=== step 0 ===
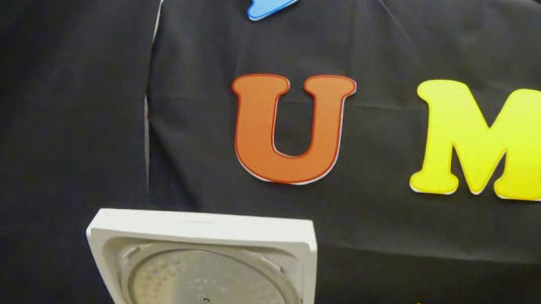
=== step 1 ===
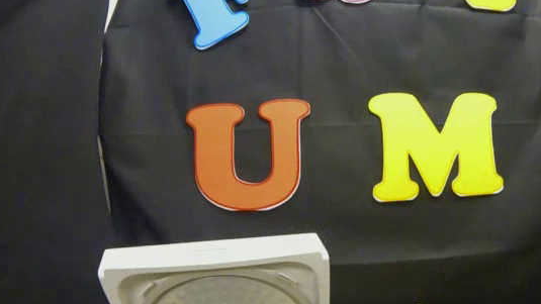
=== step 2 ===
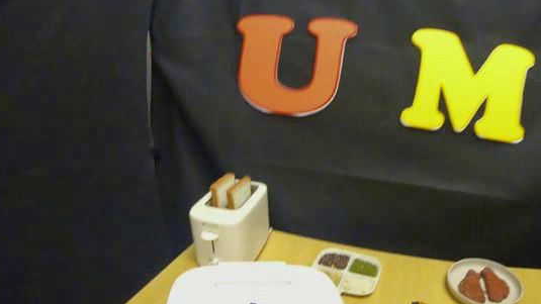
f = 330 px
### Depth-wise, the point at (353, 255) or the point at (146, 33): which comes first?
point at (353, 255)

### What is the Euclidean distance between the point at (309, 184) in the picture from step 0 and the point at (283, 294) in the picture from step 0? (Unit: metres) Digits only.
0.450

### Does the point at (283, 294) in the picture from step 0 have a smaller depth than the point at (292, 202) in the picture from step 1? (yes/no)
Yes.

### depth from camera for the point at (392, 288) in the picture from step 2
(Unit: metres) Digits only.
0.572

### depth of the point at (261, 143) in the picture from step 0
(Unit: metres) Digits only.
0.778

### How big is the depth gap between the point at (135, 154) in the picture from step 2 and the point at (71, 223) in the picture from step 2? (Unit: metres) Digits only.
0.157

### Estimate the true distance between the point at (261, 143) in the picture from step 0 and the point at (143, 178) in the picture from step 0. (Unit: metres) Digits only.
0.368

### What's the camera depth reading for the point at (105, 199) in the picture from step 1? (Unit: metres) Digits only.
0.794

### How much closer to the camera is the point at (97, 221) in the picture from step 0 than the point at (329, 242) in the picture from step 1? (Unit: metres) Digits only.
0.448

